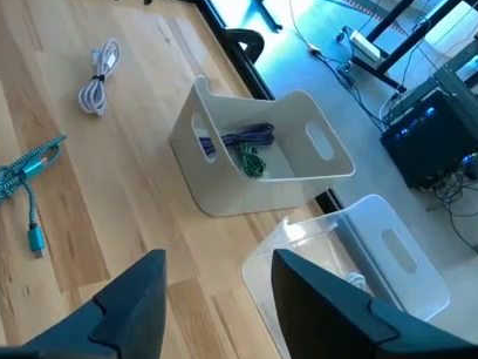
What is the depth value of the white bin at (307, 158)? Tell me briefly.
Roughly 50.6 cm from the viewpoint.
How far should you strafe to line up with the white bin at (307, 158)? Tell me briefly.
Close to 14.6 cm right.
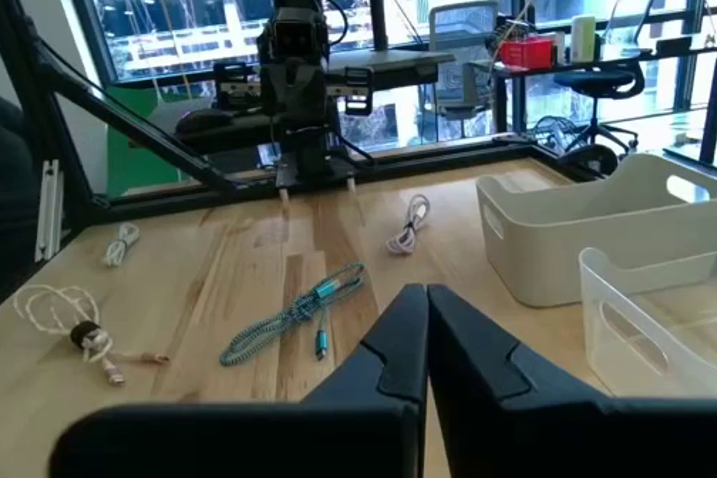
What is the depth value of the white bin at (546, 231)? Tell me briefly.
Roughly 35.1 cm from the viewpoint.
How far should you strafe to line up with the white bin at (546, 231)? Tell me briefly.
Close to 11.0 cm right.
